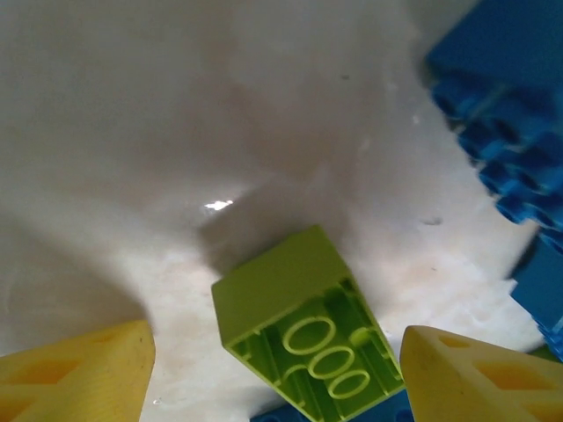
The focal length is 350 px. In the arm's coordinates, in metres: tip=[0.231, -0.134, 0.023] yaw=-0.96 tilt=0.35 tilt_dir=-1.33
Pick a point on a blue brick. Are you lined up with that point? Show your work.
Blue brick: pixel (506, 114)
Going straight down, the gripper lands at: (278, 340)
Offset right in the picture ≈ 0.038 m
Offset up in the picture ≈ 0.061 m
Picture right, in the arm's axes = (cos(yaw), sin(yaw)) = (cos(-0.96), sin(-0.96)) = (0.574, -0.819)
Picture up, in the arm's axes = (-sin(yaw), cos(yaw)) = (0.819, 0.574)
Move = offset right · picture right + offset up · picture up = 0.038 · (0.574, -0.819) + 0.061 · (0.819, 0.574) = (0.072, 0.004) m
Goal = tip + move = (0.231, -0.134) + (0.072, 0.004) = (0.303, -0.130) m
Distance to move = √(0.072² + 0.004²) = 0.072 m
Lined up (within 0.02 m)? 0.072 ≥ 0.02, so no
